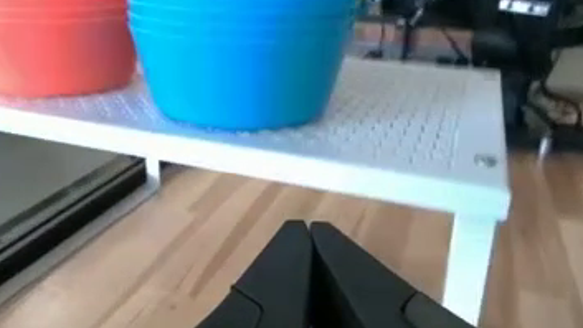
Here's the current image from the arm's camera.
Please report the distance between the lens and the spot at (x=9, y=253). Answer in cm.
about 41.1 cm

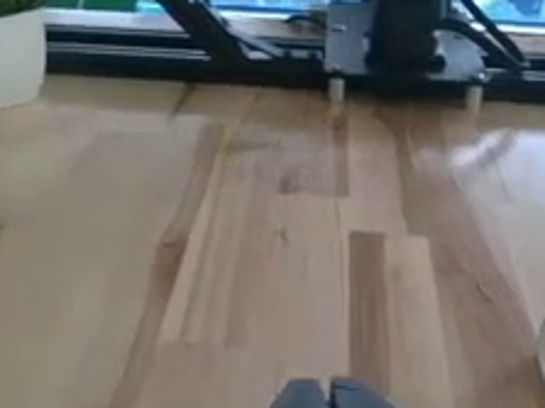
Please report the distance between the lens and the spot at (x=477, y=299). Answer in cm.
about 39.5 cm

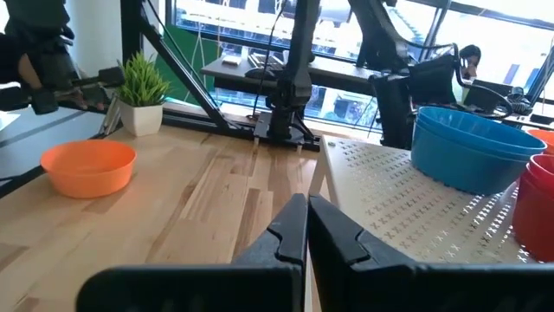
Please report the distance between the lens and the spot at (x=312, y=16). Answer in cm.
about 59.5 cm

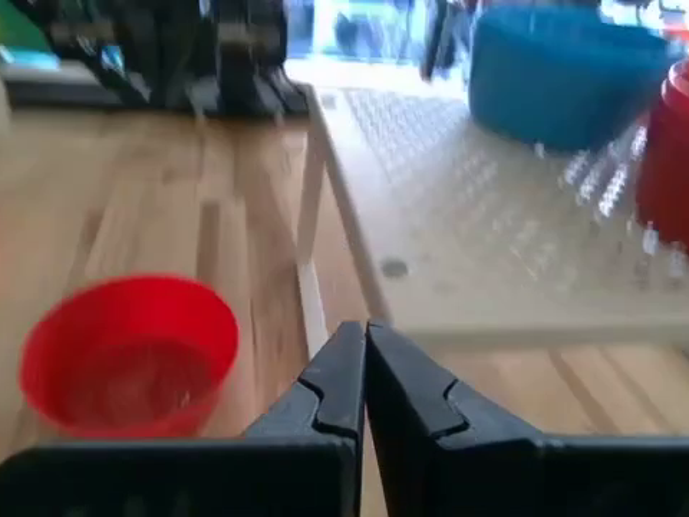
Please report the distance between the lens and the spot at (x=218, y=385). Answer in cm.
about 27.8 cm

